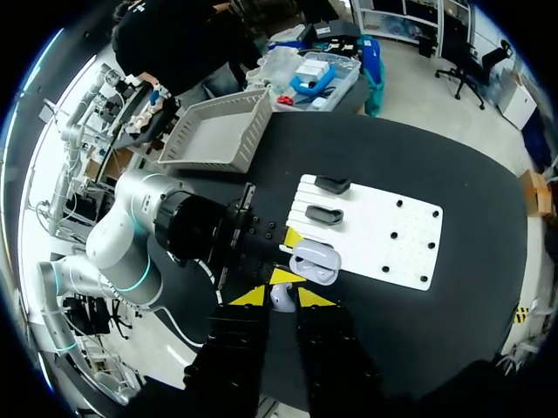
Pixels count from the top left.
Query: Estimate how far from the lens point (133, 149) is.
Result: Around 1464 mm.
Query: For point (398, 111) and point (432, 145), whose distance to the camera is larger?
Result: Farther: point (398, 111)
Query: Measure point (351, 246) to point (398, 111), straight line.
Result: Estimated: 1487 mm.
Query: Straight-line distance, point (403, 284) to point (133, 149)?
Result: It comes to 2425 mm.
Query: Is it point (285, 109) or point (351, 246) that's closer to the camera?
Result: Point (351, 246) sits closer.
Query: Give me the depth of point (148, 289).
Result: Depth: 247 mm.
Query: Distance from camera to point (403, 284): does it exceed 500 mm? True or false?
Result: False.
